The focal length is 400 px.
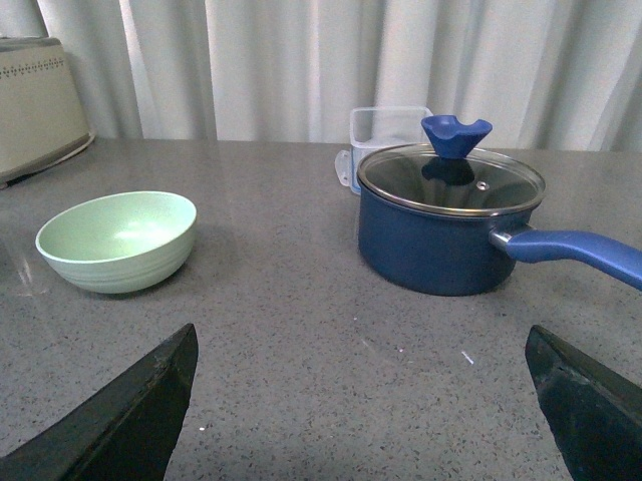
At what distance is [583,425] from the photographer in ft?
0.265

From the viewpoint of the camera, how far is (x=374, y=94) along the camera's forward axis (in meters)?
0.730

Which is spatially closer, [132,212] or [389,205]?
[389,205]

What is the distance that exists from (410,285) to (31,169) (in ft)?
2.020

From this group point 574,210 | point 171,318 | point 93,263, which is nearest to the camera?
point 93,263

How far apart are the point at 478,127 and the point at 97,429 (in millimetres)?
358

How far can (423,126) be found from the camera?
367 mm

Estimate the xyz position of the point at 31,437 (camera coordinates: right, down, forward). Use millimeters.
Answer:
(-179, 119, 245)

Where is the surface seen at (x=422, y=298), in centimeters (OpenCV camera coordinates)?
(9.2, 4.8, 36.2)

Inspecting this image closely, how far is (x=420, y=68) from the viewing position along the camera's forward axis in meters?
0.676

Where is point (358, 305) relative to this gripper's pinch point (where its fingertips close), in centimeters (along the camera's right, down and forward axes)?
(2.5, 3.0, 25.3)

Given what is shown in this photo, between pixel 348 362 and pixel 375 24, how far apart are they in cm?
59.9

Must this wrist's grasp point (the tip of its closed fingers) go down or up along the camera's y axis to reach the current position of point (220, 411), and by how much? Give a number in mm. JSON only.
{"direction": "down", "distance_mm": 86}

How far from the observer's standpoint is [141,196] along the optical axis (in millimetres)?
420

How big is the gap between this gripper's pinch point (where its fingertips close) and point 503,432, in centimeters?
20.4

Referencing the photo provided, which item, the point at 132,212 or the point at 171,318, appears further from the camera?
the point at 132,212

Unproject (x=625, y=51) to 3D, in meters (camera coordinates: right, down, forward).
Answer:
(0.492, -0.314, 0.641)

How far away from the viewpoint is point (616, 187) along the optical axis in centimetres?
58.7

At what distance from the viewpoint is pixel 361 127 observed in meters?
0.734

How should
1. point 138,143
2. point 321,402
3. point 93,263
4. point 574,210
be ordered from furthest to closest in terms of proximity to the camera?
1. point 138,143
2. point 574,210
3. point 93,263
4. point 321,402

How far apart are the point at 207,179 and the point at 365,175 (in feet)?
1.048

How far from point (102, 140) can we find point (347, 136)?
1.566 ft

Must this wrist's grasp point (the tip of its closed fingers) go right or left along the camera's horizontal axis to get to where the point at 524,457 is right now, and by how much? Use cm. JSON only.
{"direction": "right", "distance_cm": 11.1}

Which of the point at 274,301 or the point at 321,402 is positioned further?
the point at 274,301

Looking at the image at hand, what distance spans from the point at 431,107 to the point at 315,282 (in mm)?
503

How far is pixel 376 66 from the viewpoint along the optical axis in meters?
0.707

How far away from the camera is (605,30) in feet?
2.130
